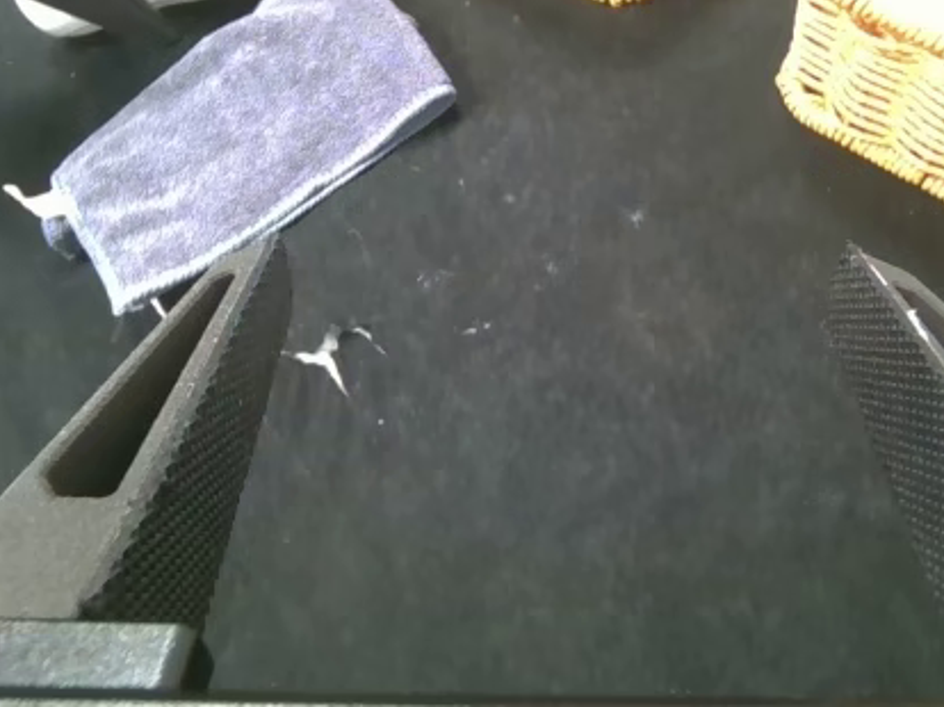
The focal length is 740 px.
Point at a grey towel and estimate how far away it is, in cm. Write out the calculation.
Position in the image: (313, 83)
Endpoints: (84, 250), (402, 17)
Size in pixels = √((402 − 84)² + (250 − 17)²) = 394 px
True size ≈ 16.9 cm
Distance = focal length × true size ÷ size in pixels = 740 × 16.9 ÷ 394 = 31.7 cm
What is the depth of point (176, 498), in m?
0.086
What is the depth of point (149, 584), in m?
0.079
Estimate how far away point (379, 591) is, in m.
0.249
